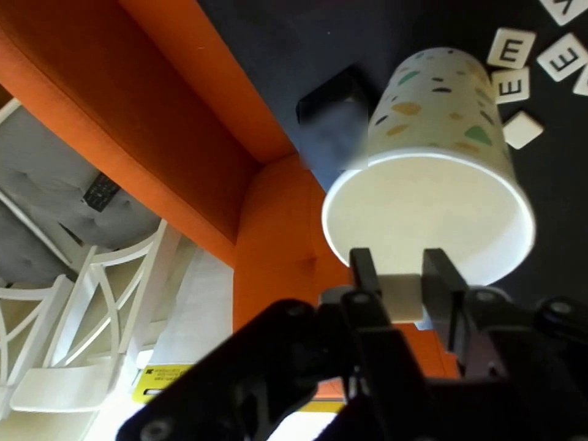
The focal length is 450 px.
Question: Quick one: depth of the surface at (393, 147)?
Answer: 167 mm.

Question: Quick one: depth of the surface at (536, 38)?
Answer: 223 mm.

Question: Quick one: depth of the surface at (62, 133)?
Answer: 684 mm.

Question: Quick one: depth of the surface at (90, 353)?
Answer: 1067 mm.

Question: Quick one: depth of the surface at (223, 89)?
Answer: 815 mm.

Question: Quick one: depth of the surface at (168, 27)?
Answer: 744 mm.

